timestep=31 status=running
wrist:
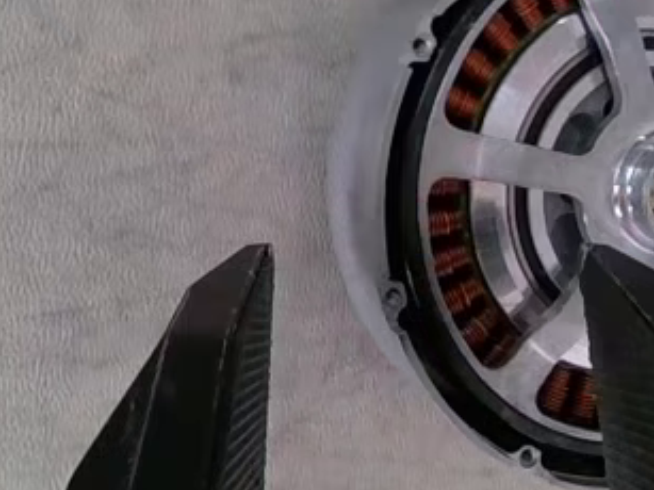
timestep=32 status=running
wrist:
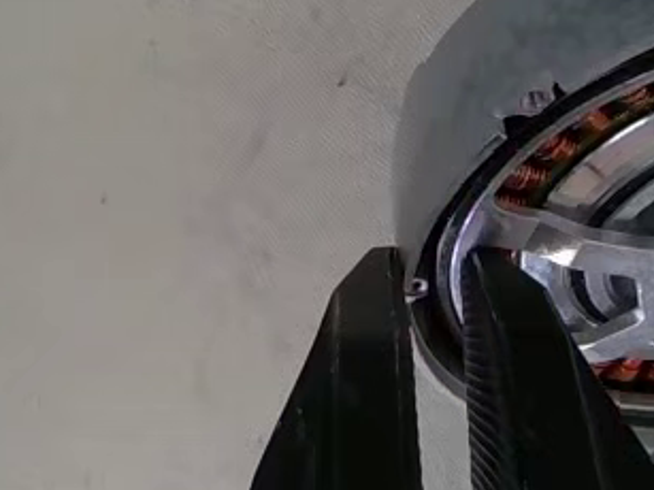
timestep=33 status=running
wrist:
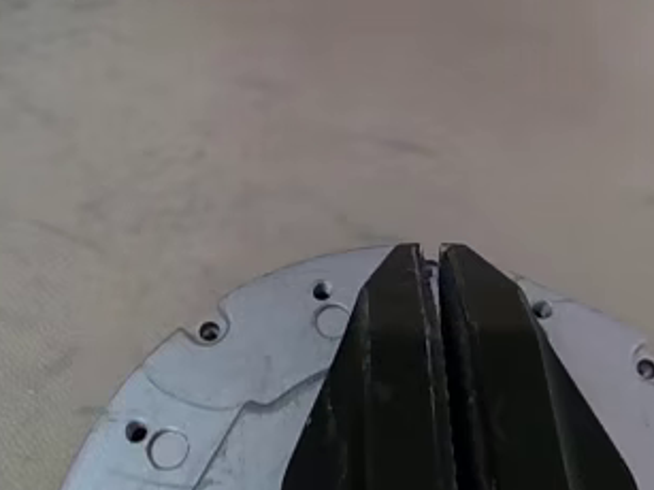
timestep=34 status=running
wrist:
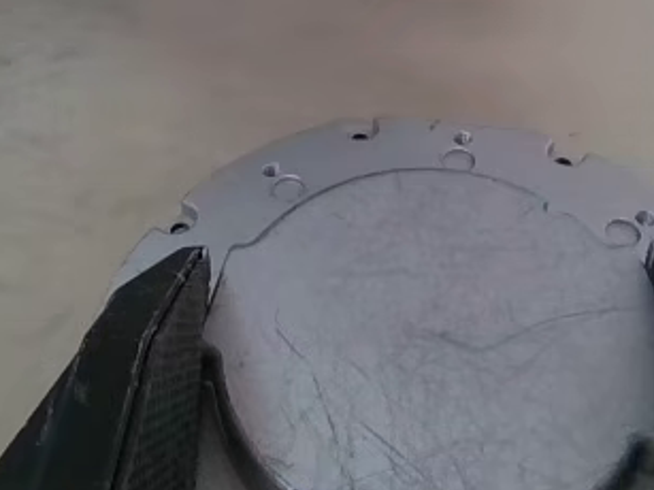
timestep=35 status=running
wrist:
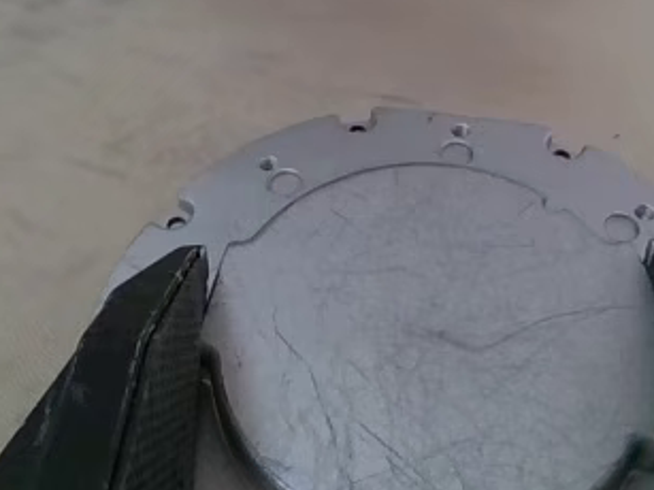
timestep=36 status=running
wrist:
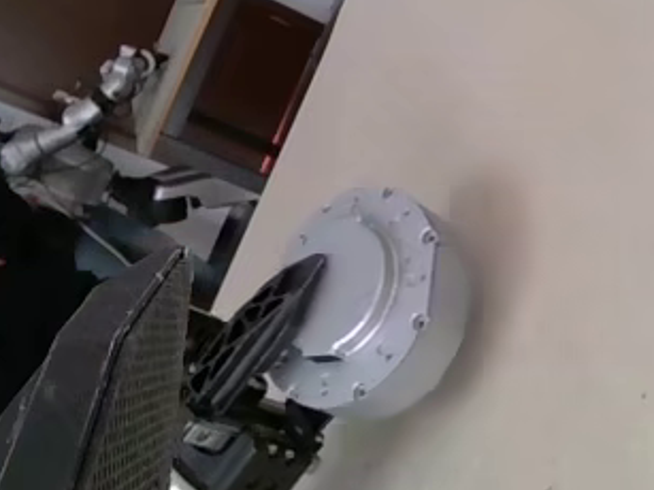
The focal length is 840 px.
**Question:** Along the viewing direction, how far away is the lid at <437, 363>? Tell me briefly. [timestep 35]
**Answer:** Estimated at 9.6 cm.

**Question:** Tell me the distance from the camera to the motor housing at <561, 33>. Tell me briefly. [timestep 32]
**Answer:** Depth: 8.2 cm.

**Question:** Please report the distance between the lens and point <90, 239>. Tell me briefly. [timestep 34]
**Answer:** 16.5 cm.

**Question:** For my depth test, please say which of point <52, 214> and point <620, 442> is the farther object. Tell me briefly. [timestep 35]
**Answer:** Point <52, 214> is more distant.

